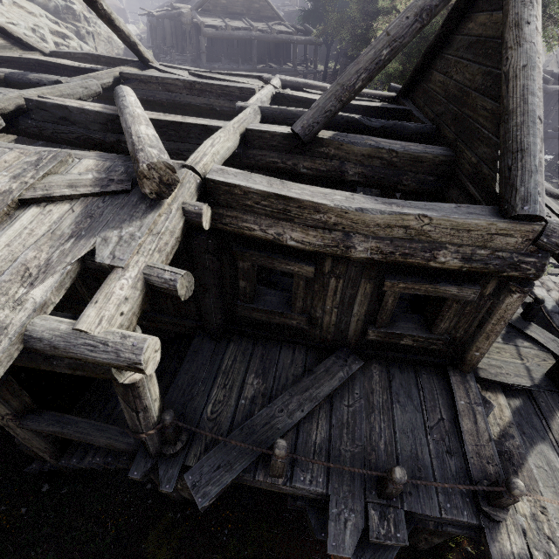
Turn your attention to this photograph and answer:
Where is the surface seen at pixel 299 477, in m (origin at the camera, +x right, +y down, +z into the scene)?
(0.28, 2.83, 3.99)

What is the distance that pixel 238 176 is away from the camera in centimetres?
383

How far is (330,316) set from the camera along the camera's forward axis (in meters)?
5.01

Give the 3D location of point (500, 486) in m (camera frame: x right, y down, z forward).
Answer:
(2.88, 2.69, 3.65)

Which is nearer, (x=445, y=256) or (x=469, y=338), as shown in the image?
(x=445, y=256)

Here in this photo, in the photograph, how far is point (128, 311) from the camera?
2619 mm

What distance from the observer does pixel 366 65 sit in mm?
4902

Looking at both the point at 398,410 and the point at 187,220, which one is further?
the point at 398,410

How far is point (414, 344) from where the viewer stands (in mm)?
4965

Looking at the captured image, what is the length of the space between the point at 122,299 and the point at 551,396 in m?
7.40

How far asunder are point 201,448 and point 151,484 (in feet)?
9.99

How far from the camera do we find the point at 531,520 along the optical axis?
3.97 m

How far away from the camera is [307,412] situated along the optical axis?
4.55m

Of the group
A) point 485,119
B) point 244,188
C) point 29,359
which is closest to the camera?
point 29,359

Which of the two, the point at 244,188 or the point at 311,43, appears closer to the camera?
the point at 244,188

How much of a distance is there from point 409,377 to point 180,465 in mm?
4119

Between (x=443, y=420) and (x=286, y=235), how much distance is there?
4.07 m

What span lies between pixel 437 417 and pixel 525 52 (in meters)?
5.55

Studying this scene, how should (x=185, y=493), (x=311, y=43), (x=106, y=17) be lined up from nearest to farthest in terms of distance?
(x=185, y=493) < (x=106, y=17) < (x=311, y=43)

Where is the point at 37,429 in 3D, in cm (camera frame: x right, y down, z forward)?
(-365, 226, 422)

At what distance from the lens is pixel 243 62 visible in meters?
25.9

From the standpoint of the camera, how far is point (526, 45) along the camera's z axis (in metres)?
3.84

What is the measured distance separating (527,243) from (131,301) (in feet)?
15.5
